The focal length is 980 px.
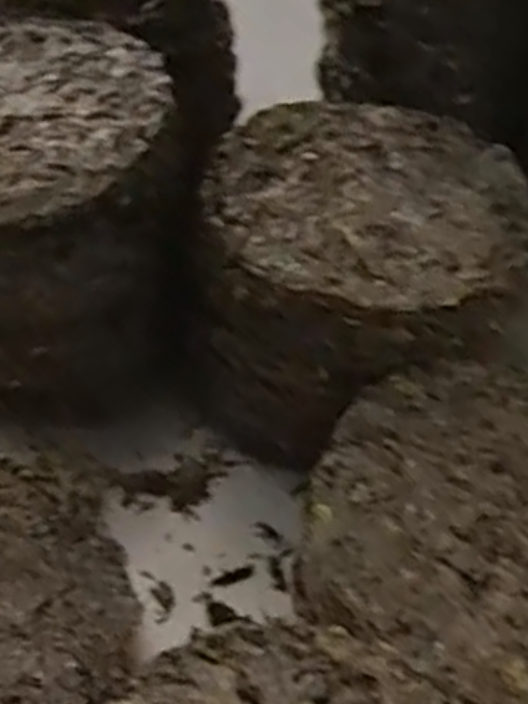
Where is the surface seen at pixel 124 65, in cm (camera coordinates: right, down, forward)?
(-8.9, -18.1, 63.2)

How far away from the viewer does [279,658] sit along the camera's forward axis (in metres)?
0.426

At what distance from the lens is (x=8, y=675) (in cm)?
48.5

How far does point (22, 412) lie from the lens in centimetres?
67.0

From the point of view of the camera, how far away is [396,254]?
1.812ft

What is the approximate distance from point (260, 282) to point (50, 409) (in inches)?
8.19

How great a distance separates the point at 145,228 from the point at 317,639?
285 mm

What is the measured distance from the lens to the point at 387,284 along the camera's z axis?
0.535 meters

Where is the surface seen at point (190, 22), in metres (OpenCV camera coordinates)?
(-0.055, -0.249, 0.756)

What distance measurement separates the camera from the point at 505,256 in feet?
1.818

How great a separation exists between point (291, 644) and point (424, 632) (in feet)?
0.223

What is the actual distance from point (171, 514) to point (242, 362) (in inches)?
4.32

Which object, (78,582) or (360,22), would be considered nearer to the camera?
(78,582)

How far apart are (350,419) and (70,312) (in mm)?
195

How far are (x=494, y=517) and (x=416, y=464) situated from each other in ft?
0.159

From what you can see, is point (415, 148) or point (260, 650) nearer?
point (260, 650)

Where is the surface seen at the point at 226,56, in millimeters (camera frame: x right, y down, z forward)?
(-31, -240, 812)

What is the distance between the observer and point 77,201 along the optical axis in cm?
55.0

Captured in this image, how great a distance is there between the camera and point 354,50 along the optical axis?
0.791m

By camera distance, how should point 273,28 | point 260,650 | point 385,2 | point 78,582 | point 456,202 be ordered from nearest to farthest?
point 260,650, point 78,582, point 456,202, point 385,2, point 273,28

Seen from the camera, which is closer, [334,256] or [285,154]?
[334,256]

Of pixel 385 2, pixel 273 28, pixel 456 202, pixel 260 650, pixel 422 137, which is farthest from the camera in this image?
pixel 273 28

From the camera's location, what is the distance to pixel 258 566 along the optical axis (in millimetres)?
601
